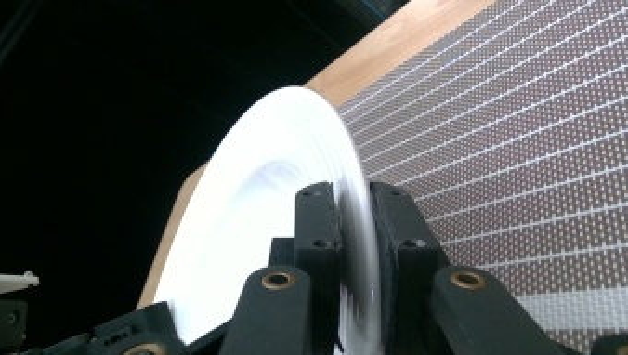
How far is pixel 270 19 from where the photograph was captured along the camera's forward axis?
1.297 meters

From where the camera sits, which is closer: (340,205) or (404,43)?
(340,205)

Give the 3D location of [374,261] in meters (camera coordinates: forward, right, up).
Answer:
(0.086, 0.013, -0.018)

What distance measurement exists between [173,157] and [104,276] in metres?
0.423

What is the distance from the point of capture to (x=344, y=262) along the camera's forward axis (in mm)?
92

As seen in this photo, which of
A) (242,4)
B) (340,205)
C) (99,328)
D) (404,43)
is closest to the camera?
(340,205)

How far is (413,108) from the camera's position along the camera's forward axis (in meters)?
0.226

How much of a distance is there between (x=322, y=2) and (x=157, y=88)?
60.3cm

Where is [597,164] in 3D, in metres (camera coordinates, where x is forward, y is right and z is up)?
(0.132, 0.093, 0.004)

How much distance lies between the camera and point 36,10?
3.784 feet

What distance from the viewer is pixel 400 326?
0.252 ft

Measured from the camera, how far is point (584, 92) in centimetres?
14.7

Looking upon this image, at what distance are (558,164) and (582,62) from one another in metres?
0.043

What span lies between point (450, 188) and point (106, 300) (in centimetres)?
121.5

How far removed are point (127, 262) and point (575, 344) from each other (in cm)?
127.2

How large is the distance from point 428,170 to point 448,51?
0.074m

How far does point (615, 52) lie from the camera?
14.4cm

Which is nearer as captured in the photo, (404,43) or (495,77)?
(495,77)

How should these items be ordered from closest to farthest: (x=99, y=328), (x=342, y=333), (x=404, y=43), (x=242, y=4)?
1. (x=342, y=333)
2. (x=99, y=328)
3. (x=404, y=43)
4. (x=242, y=4)

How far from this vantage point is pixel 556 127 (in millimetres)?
150

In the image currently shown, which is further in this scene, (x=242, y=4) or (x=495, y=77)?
(x=242, y=4)

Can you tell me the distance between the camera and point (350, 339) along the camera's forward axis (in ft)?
0.276

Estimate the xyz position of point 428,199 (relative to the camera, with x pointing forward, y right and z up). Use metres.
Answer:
(0.187, 0.053, -0.010)
